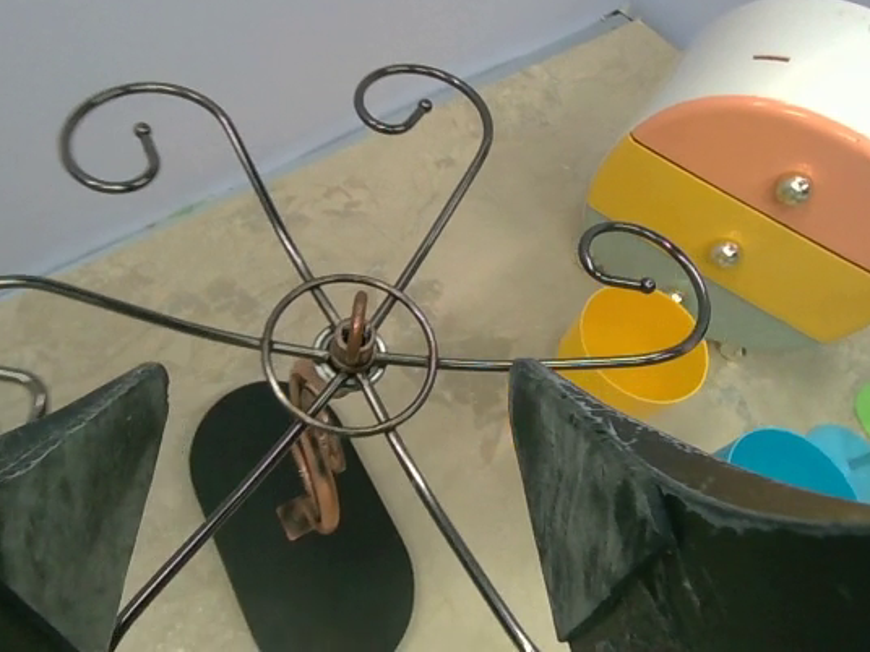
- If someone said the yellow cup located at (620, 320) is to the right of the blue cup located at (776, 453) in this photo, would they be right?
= no
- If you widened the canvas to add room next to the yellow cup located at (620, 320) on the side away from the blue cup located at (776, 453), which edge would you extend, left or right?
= left
